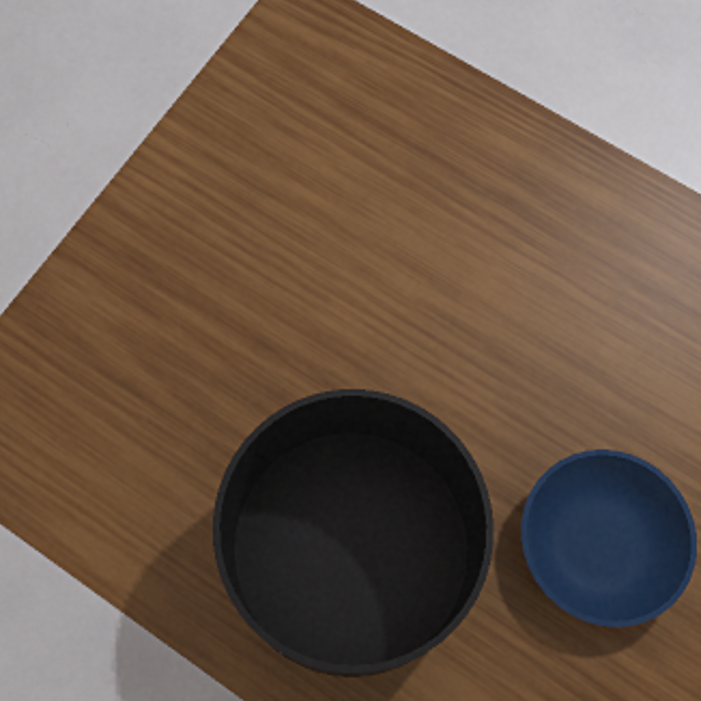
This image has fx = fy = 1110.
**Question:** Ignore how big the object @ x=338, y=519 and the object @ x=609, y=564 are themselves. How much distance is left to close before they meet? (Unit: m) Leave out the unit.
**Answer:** 0.023

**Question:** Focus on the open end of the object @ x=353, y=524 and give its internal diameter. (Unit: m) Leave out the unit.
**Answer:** 0.125

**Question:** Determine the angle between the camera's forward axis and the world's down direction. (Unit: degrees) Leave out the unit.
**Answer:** 17

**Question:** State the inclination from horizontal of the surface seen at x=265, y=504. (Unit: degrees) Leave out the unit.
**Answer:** 0

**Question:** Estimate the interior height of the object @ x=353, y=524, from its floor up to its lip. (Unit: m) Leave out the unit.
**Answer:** 0.080

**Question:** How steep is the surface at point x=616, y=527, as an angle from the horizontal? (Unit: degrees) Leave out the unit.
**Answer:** 0

